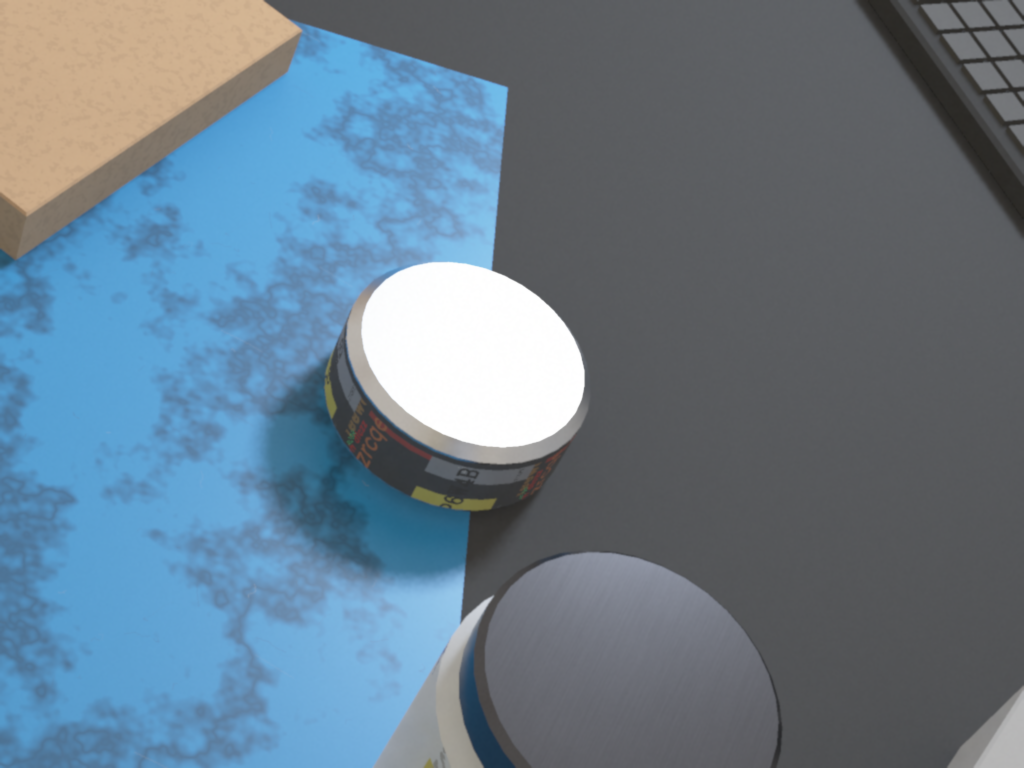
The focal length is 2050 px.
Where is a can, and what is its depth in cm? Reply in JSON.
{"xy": [456, 386], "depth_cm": 66.0}
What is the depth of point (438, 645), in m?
0.64
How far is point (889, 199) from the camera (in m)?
0.86
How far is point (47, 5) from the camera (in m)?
0.72
